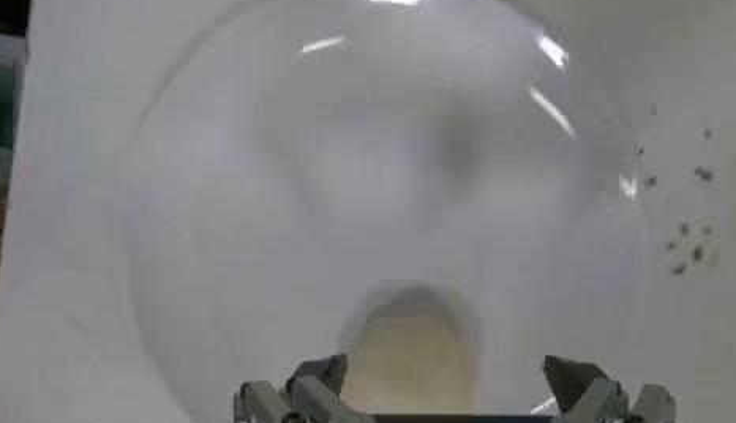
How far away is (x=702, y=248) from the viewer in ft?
1.09

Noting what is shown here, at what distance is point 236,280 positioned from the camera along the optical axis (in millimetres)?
323

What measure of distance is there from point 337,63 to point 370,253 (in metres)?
0.12

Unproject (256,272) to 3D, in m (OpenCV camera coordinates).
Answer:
(-0.067, 0.038, 0.324)

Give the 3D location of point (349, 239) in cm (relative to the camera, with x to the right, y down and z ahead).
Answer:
(-1.1, 1.8, 32.8)

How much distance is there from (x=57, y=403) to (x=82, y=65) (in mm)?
202

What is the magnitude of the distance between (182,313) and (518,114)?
0.798 feet

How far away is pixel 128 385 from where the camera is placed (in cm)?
31.8

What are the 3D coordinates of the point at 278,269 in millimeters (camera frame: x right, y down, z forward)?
(-54, 36, 325)

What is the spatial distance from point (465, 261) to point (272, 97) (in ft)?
0.52

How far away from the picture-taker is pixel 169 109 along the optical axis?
31.7cm

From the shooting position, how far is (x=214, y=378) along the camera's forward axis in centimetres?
31.8

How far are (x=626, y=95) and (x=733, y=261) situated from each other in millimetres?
138

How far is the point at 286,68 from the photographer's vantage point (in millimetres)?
326

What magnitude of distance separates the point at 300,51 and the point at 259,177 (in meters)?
0.08

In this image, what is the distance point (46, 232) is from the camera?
327mm

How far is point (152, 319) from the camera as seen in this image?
318 millimetres

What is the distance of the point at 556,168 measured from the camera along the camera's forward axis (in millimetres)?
333
